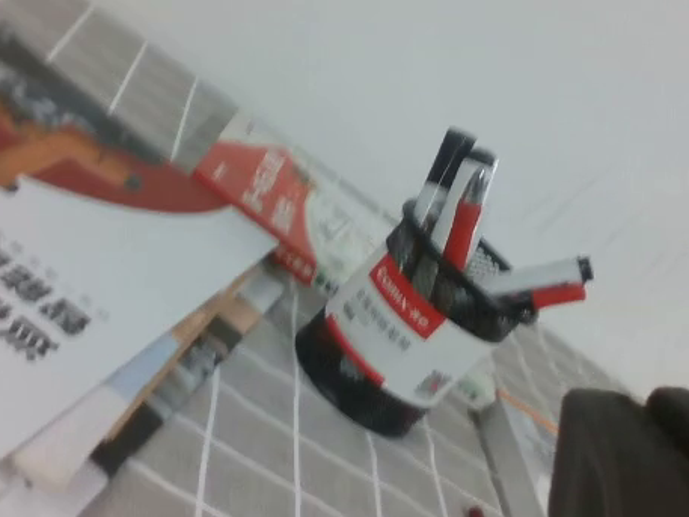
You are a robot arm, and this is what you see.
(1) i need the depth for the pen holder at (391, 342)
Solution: 44.0cm.
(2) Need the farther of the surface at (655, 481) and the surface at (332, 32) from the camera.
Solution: That would be the surface at (332, 32).
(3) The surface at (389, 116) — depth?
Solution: The camera is 76.6cm from the surface at (389, 116).
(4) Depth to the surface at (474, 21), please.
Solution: 72.5cm, roughly.
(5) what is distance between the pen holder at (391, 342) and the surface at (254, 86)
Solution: The distance is about 36.9cm.
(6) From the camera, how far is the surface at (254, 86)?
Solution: Approximately 74.6cm.
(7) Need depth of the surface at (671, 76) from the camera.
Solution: About 74.3cm.
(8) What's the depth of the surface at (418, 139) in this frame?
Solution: It's 77.6cm away.
